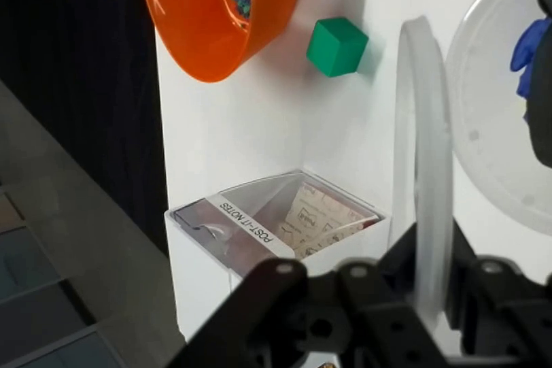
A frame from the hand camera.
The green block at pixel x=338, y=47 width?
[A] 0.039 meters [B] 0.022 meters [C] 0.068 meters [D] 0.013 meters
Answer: A
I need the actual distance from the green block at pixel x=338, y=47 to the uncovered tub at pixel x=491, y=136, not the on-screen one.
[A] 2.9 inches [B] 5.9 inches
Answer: B
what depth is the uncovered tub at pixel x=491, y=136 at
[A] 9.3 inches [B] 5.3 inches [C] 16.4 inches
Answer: A
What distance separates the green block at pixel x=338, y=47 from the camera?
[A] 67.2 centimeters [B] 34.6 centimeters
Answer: B
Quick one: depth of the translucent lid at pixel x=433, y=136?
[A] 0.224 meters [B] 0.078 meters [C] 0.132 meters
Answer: C
